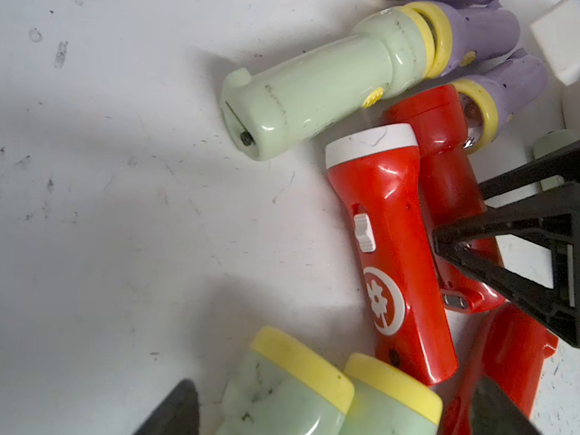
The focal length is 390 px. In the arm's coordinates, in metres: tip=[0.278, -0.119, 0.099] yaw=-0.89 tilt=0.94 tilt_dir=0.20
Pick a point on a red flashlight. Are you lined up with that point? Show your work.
Red flashlight: at (375, 156)
Spot straight below the gripper: (250, 368)
Error right in the picture ≈ 0.048 m
Error up in the picture ≈ 0.082 m
Picture right, in the arm's axes = (cos(yaw), sin(yaw)) = (cos(-0.89), sin(-0.89)) = (0.629, -0.777)
Picture up, in the arm's axes = (-sin(yaw), cos(yaw)) = (0.777, 0.629)
Move = error right × picture right + error up × picture up = 0.048 × (0.629, -0.777) + 0.082 × (0.777, 0.629) = (0.094, 0.014) m
New position = tip + move = (0.278, -0.119) + (0.094, 0.014) = (0.372, -0.105) m
Length of the move = √(0.094² + 0.014²) = 0.095 m
Lined up (within 0.02 m)? 0.095 ≥ 0.02, so no
